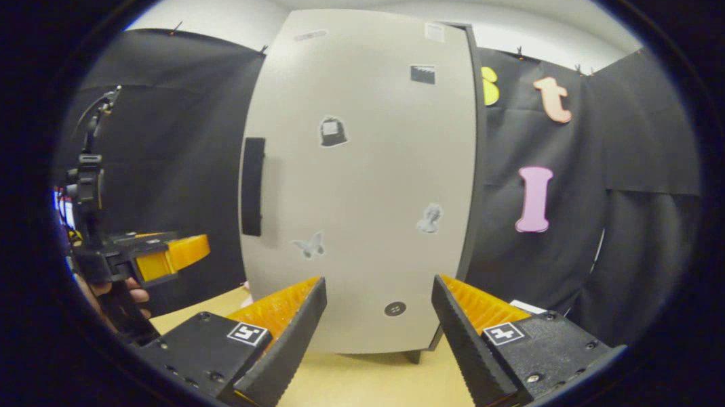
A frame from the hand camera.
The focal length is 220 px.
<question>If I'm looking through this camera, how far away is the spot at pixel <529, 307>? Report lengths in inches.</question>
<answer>Approximately 16.9in.</answer>
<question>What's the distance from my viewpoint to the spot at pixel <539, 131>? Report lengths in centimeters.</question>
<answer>Estimated at 60.9cm.</answer>
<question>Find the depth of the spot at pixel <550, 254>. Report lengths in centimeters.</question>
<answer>55.3cm, roughly.</answer>
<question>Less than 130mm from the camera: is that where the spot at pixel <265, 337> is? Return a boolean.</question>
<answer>True</answer>
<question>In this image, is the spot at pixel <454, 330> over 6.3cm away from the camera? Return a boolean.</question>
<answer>True</answer>
